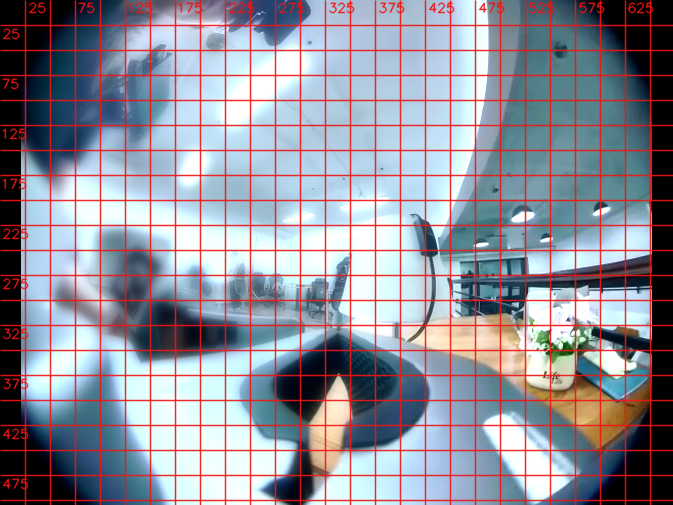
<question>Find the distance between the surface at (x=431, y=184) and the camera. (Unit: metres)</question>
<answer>I'd say 3.54 meters.</answer>
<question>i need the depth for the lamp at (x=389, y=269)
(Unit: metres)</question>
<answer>The depth is 0.22 meters.</answer>
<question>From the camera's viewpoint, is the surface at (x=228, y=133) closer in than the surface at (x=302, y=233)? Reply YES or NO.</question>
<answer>YES</answer>
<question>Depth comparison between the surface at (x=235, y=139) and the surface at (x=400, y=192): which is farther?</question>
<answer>The more distant is the surface at (x=400, y=192).</answer>
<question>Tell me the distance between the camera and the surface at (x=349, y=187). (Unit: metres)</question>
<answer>Close to 4.27 meters.</answer>
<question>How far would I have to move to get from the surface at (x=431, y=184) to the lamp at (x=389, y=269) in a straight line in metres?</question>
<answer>~4.51 meters</answer>
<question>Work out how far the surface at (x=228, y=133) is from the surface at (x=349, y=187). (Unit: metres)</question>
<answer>Around 3.25 meters, point to point.</answer>
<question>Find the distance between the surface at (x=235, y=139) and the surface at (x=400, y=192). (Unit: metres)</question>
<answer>I'd say 4.34 meters.</answer>
